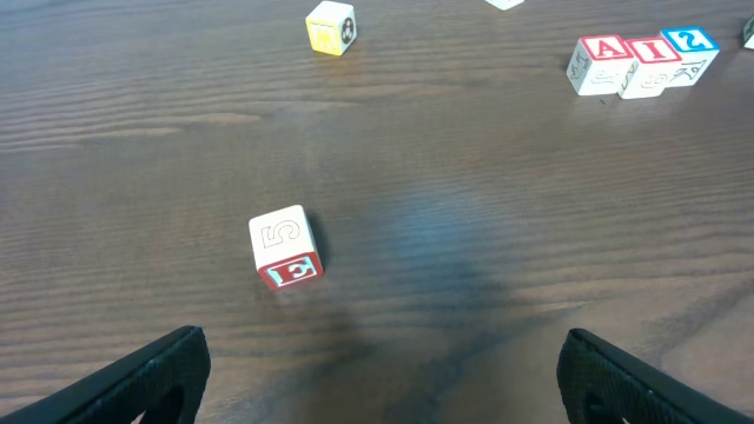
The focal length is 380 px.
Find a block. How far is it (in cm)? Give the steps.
Location: (599, 59)
Edge pixels: (600, 35), (600, 94)
Size in pixels = 94 − 35 = 59 px
Physical size ≈ 4.1 cm
Distance from the camera = focal length × physical size / size in pixels = 380 × 4.1 / 59 = 26.4 cm
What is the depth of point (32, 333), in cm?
20.4
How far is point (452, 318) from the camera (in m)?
0.198
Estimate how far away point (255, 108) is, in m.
0.297
